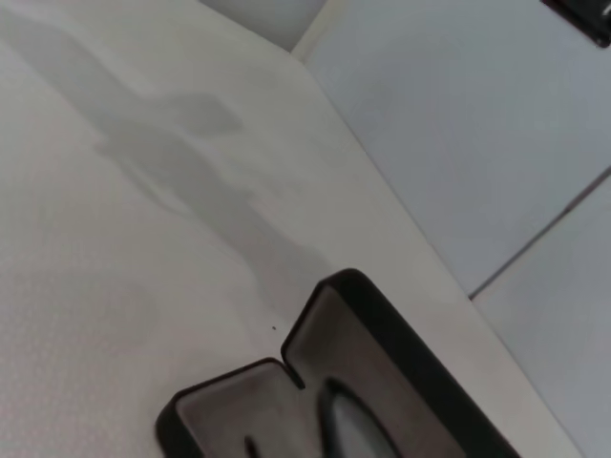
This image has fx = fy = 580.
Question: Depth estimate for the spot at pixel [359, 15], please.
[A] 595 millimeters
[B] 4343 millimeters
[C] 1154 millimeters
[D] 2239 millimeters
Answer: [A]

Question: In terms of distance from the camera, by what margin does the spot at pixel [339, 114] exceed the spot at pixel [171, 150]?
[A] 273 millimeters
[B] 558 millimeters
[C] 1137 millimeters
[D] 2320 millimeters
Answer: [A]

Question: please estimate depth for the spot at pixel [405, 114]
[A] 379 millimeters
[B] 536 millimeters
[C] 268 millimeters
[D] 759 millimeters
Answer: [B]

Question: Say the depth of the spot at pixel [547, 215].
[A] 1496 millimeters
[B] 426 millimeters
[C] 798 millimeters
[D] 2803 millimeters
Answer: [B]

